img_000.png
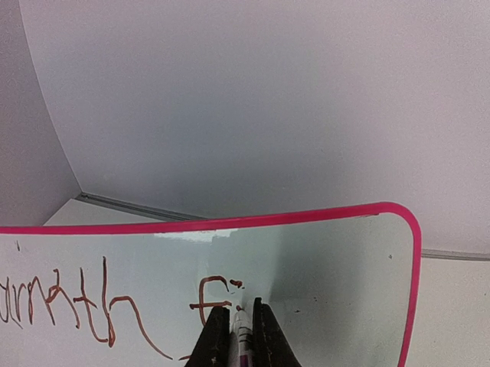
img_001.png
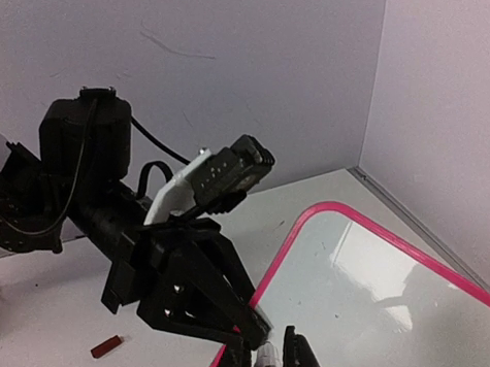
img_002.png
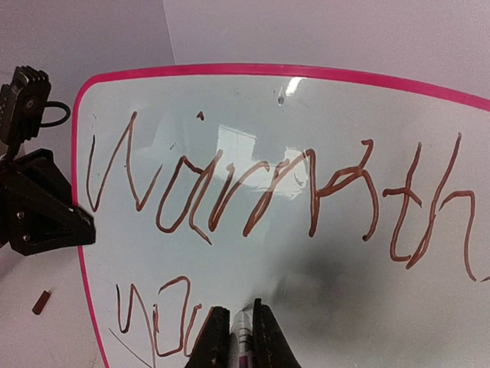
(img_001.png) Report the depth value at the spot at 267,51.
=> 52.7 cm
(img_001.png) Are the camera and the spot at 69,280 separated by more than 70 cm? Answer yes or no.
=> no
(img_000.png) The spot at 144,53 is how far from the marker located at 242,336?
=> 45.3 cm
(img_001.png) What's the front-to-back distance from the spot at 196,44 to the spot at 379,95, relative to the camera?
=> 15.6 cm
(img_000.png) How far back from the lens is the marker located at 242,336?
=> 7.9 cm
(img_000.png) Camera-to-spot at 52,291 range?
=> 15.0 cm
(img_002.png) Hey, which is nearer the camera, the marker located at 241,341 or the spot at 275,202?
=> the marker located at 241,341
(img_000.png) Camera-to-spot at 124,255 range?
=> 14.4 cm
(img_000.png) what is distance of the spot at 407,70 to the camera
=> 28.3 cm
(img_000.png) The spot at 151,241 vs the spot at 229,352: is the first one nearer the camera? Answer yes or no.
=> no
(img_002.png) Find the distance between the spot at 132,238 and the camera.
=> 15.8 cm
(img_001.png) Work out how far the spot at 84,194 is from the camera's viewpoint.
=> 26.7 cm
